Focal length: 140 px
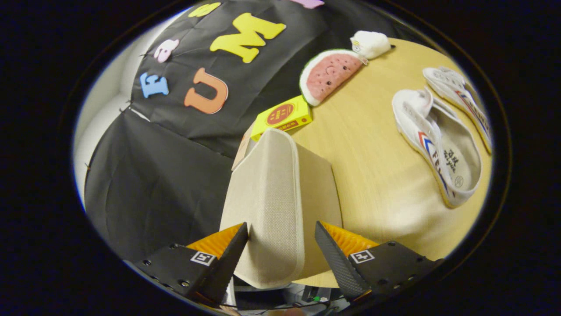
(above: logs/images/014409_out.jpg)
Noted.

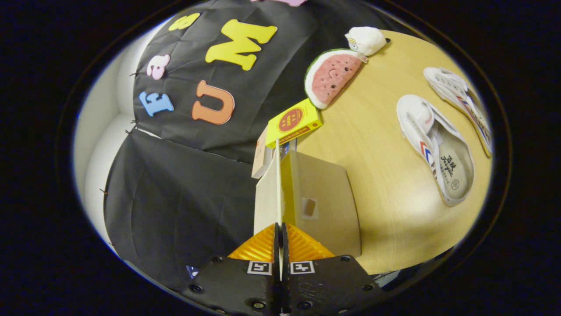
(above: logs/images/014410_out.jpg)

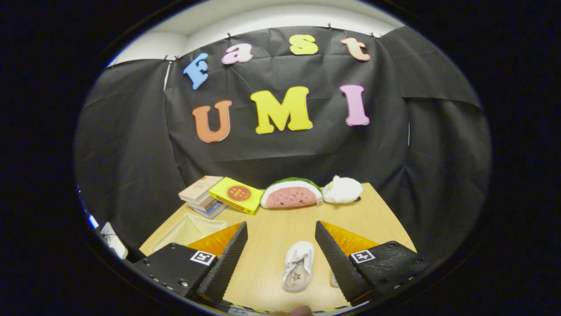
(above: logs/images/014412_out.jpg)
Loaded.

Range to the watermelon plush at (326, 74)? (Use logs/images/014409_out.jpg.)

36.2 centimeters.

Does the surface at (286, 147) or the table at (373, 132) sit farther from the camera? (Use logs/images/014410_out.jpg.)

The surface at (286, 147).

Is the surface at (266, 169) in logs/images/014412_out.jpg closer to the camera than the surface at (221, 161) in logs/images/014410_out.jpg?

Yep.

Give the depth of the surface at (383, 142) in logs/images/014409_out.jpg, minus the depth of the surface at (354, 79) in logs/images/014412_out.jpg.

-44.8 centimeters.

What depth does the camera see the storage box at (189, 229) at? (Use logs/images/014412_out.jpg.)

37.6 centimeters.

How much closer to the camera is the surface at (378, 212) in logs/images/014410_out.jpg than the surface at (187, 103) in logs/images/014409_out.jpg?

50.7 centimeters.

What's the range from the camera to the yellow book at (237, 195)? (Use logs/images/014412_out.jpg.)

66.2 centimeters.

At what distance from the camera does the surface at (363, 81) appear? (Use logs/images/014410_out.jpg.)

35.3 centimeters.

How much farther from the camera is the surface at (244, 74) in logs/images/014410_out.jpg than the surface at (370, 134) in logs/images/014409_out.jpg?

34.1 centimeters.

